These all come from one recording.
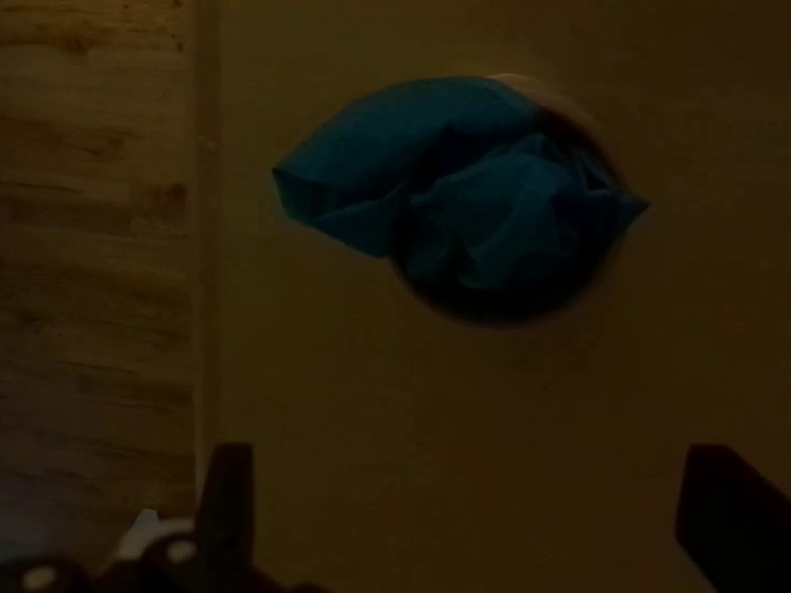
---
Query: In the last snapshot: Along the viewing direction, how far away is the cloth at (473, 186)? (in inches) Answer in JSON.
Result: {"result_in": 12.3}
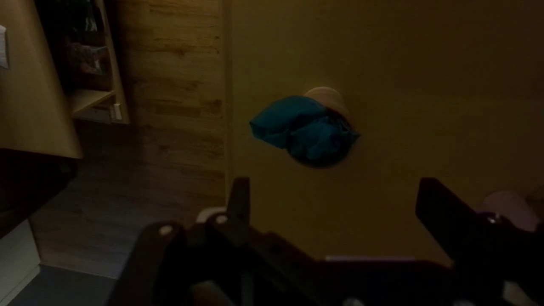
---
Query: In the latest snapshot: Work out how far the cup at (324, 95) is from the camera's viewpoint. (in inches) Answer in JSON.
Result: {"result_in": 19.3}
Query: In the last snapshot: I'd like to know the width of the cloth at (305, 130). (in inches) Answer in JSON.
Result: {"result_in": 3.5}
